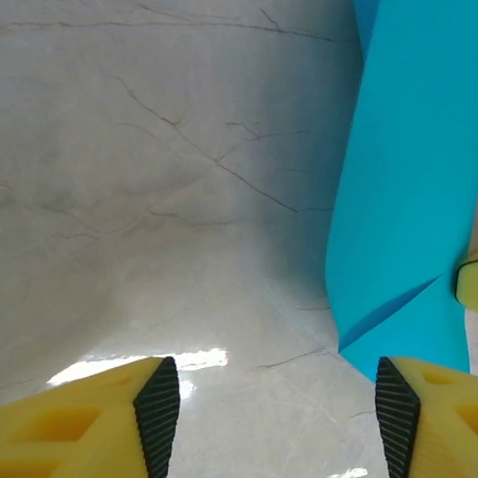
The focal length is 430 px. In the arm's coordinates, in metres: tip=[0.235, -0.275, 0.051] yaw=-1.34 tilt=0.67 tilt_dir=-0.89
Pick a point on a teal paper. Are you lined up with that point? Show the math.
Teal paper: pixel (414, 156)
Spot straight below the gripper: (205, 324)
Offset right in the picture ~ 0.065 m
Offset up in the picture ~ 0.045 m
Picture right, in the arm's axes = (cos(yaw), sin(yaw)) = (cos(-1.34), sin(-1.34)) = (0.229, -0.973)
Picture up, in the arm's axes = (-sin(yaw), cos(yaw)) = (0.973, 0.229)
Move = offset right * picture right + offset up * picture up = 0.065 * (0.229, -0.973) + 0.045 * (0.973, 0.229) = (0.059, -0.053) m
Goal = tip + move = (0.235, -0.275) + (0.059, -0.053) = (0.294, -0.328) m
Distance to move = sqrt(0.059**2 + (-0.053)**2) = 0.079 m
Lined up (within 0.02 m)? 0.079 >= 0.02, so no
